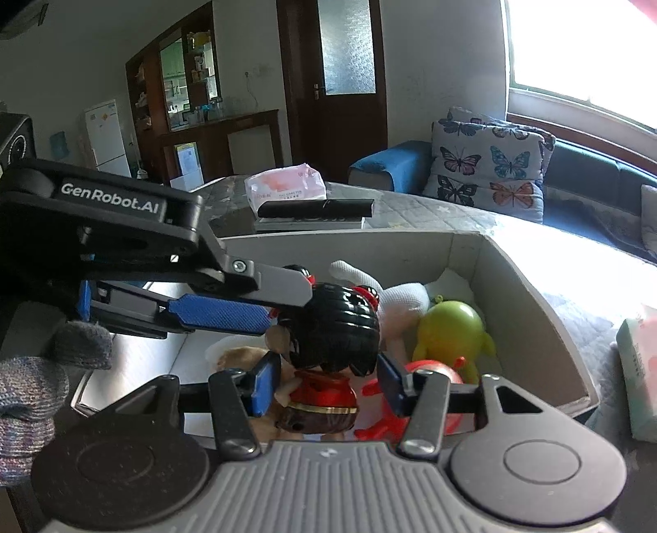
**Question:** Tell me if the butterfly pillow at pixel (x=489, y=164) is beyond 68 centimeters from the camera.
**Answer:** Yes

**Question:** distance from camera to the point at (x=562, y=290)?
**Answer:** ~27.3 centimeters

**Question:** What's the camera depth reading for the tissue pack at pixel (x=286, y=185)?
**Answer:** ~45.8 centimeters

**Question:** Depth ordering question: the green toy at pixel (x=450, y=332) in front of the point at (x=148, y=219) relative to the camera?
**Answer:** No

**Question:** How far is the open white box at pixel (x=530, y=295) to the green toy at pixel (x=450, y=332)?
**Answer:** ~6.3 centimeters

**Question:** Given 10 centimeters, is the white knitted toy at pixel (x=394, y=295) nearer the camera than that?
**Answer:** No

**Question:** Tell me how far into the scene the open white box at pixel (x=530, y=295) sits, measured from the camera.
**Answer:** ~17.3 centimeters

